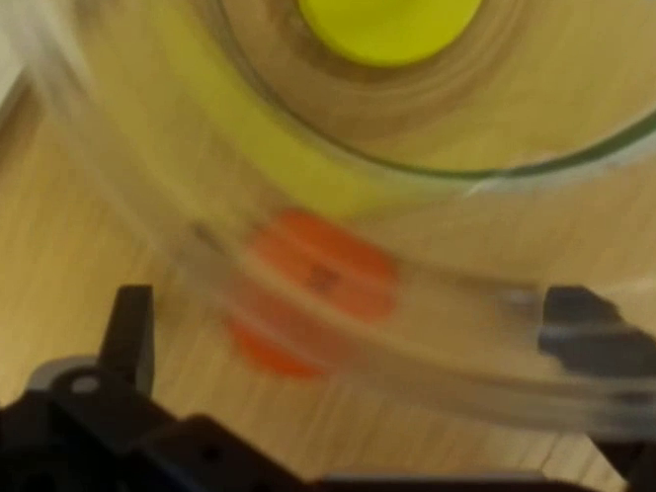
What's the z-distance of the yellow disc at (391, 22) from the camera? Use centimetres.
Roughly 14.4 cm.

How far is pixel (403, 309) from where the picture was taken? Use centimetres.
Pixel (403, 309) sits about 17.0 cm away.

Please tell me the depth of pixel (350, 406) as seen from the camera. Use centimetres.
About 17.6 cm.

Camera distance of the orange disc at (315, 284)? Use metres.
The orange disc at (315, 284) sits about 0.166 m away.

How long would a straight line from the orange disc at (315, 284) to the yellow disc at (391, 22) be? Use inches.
They're about 2.3 in apart.

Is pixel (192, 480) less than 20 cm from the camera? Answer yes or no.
Yes.

